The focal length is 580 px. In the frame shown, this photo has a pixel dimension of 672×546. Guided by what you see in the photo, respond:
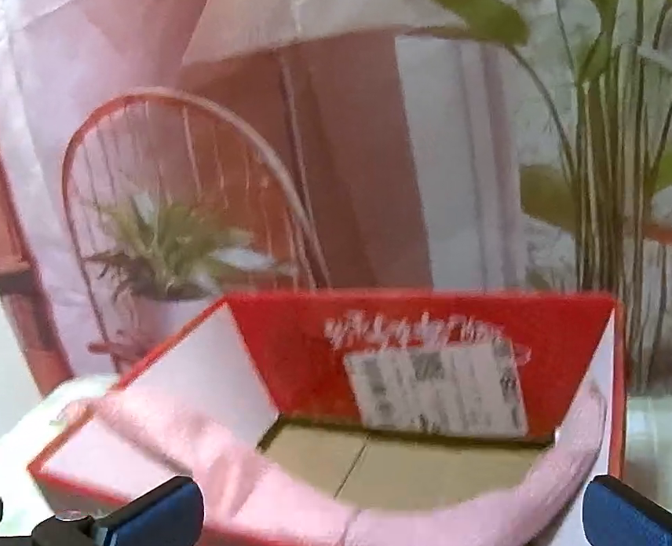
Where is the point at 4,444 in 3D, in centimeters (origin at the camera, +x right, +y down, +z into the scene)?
(-39.3, 18.5, 58.6)

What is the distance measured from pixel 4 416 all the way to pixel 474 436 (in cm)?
114.1

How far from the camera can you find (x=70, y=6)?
2.133ft

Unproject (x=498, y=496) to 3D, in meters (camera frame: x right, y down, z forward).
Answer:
(0.088, 0.122, 0.297)

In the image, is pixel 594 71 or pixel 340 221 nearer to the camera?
pixel 594 71

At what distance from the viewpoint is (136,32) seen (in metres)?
0.615

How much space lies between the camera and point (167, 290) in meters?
0.740

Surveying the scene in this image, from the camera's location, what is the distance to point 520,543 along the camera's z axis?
28.0 centimetres

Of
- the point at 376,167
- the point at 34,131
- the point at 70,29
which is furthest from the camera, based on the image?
the point at 34,131

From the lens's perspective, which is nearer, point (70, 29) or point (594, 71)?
point (594, 71)

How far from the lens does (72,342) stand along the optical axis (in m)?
0.939

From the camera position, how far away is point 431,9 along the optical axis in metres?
0.478

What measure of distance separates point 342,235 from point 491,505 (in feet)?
1.180

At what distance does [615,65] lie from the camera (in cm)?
43.6

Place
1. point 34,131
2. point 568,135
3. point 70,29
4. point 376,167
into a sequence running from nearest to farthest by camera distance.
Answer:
point 568,135, point 376,167, point 70,29, point 34,131

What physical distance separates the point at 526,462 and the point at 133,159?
1.823 feet

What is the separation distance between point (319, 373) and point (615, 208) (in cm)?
30.6

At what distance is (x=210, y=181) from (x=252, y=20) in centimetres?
18.5

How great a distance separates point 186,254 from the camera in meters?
0.700

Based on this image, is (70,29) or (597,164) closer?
(597,164)

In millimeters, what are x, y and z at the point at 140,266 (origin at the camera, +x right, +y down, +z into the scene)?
(-261, -12, 752)

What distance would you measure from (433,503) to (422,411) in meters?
0.080

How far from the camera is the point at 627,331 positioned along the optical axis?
0.543m
